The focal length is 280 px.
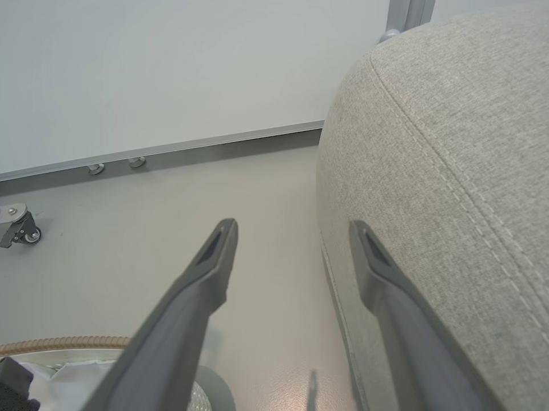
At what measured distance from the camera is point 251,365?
0.38 m

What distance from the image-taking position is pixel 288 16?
429 millimetres

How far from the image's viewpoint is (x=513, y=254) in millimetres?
104

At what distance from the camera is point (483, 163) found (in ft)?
0.41

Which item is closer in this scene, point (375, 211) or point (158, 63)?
point (375, 211)

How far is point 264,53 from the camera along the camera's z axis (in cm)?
46.8

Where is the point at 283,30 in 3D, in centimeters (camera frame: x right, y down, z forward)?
(1.5, -28.0, 44.4)

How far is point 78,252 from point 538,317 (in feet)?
2.13

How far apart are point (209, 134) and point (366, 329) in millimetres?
491

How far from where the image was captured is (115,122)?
21.24 inches

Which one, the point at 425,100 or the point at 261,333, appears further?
the point at 261,333

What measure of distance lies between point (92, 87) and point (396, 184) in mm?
538

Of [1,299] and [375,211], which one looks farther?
[1,299]

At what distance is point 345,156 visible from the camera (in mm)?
216

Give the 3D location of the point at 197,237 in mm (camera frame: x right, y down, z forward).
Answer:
(-143, 59, 525)

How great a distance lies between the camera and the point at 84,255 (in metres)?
0.53

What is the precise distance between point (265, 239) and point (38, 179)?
617mm
